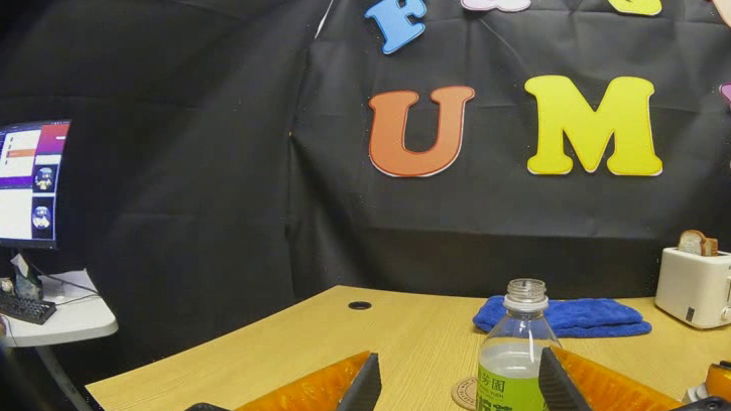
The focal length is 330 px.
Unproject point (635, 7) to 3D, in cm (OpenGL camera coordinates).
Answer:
(71.0, 71.0, -51.7)

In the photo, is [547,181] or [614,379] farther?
[547,181]

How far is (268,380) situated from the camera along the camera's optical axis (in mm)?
350

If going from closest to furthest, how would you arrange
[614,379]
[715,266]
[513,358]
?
[614,379] → [513,358] → [715,266]

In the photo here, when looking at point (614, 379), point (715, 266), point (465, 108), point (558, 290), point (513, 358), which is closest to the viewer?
point (614, 379)

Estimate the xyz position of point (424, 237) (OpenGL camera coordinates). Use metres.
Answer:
(0.144, -0.088, -0.771)

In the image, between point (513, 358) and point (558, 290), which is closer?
point (513, 358)

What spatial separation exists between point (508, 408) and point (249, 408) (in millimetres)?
154

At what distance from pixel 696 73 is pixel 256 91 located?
1.284m

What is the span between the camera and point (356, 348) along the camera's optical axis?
0.460 meters

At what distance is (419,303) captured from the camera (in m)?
0.691

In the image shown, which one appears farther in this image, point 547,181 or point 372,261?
point 372,261

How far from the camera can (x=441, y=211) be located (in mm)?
760

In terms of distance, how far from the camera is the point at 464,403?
0.280 m

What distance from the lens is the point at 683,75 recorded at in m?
0.466

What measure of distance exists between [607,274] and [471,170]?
1.434 ft

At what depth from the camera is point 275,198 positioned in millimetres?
952

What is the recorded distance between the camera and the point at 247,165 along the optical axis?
0.887 m

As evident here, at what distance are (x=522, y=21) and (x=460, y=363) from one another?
960 millimetres

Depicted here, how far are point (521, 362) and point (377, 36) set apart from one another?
1.100m

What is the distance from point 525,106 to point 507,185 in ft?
0.783

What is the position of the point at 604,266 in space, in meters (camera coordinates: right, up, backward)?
(0.532, -0.157, -0.568)

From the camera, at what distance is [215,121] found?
0.812 meters
